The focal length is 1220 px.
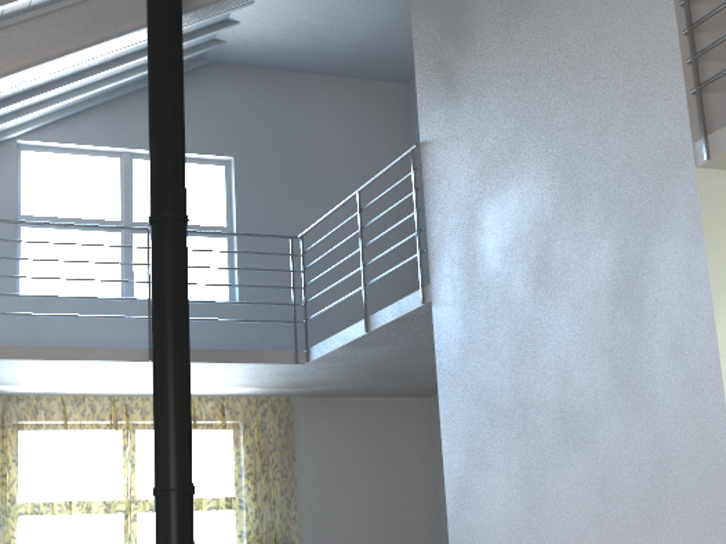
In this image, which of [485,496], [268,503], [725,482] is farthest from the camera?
[268,503]

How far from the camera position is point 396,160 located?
8236 millimetres

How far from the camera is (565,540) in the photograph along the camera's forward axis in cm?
619

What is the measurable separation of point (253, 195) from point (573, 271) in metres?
6.00

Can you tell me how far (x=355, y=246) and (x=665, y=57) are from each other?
6.68m

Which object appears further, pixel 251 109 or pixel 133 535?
pixel 133 535

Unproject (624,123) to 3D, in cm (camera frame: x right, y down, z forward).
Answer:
(124, -71, 588)

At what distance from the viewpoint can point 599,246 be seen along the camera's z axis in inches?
237

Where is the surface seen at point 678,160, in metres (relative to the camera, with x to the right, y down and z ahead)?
(1.40, -0.49, 5.49)

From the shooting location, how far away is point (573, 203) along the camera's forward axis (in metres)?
6.26

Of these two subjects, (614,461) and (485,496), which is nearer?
(614,461)

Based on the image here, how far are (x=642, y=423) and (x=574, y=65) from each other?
6.15 feet

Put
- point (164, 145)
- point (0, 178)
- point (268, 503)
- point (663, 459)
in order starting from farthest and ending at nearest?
point (268, 503) > point (0, 178) > point (164, 145) > point (663, 459)

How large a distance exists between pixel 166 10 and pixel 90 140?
3.88m

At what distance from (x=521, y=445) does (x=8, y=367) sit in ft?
14.3

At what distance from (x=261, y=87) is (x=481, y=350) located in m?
5.77

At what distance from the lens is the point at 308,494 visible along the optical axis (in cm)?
1127

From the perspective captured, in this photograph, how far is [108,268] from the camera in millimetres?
11179

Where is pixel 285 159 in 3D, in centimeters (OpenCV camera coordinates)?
(-77, -111, 1202)

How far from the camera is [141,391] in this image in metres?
10.6

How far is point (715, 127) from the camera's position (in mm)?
5477

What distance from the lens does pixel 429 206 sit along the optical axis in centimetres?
778

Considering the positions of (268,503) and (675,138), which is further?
(268,503)
